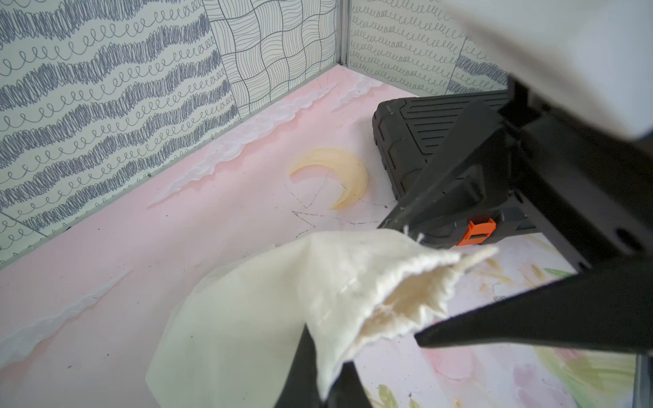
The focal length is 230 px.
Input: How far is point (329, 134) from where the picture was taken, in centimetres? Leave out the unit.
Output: 51.0
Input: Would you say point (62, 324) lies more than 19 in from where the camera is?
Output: Nope.
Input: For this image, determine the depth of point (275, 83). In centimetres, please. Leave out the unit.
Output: 60.7
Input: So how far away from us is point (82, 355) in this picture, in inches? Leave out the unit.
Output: 11.0
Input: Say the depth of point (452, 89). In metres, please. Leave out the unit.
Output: 0.599
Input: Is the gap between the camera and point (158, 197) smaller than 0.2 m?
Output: Nope.
